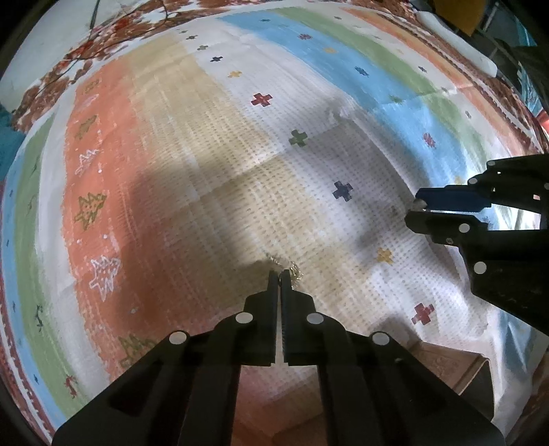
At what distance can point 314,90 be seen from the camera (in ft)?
0.58

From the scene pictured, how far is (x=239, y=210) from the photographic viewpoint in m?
0.14

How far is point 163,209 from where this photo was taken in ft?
0.46

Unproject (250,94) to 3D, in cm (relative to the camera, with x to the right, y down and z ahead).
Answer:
(-2.6, -12.8, 17.4)

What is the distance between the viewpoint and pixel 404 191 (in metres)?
0.15

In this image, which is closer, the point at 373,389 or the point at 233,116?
the point at 373,389

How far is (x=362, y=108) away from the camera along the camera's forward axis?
17.3cm

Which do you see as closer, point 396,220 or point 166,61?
point 396,220

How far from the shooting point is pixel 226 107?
0.17 m

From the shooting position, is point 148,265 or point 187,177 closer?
point 148,265

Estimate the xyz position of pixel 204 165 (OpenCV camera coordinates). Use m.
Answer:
(-0.057, -0.047, 0.151)

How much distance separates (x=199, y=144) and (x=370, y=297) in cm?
17.4

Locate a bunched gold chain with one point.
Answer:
(294, 269)

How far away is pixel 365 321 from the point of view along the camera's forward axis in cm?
12.3

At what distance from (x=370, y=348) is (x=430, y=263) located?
11.1 cm

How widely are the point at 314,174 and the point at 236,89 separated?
0.405 ft

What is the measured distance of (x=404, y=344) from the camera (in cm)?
11.7

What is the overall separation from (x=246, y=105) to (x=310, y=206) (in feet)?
0.37
